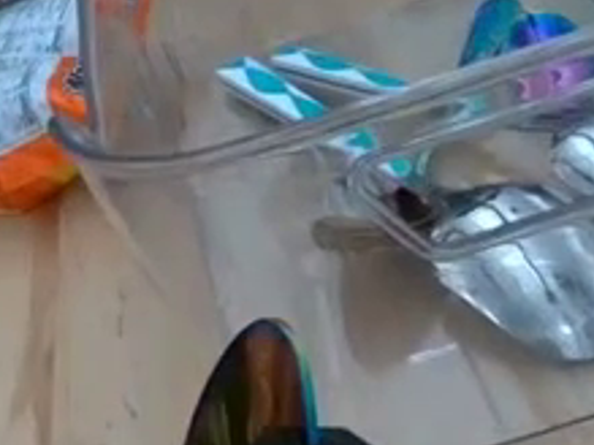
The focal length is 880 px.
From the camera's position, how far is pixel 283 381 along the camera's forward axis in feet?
0.368

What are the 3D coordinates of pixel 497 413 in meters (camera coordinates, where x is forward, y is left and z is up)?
(0.217, -0.049, -0.047)

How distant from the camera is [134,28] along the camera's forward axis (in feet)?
1.251

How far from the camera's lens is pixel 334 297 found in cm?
26.2

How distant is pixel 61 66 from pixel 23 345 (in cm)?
11.5

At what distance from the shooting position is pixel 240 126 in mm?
352

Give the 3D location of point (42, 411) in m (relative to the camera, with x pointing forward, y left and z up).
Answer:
(0.250, 0.075, -0.055)

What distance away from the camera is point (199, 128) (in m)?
0.359

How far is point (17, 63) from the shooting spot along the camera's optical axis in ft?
1.146

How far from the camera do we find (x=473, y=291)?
24.4cm

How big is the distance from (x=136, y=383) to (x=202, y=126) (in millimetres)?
138

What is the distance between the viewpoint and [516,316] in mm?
237

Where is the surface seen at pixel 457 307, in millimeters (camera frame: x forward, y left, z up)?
(246, -43, -24)

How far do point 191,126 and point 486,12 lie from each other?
0.407 ft

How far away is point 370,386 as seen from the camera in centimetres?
23.2

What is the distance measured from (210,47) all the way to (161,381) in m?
0.207

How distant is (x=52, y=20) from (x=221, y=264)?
14.4 cm
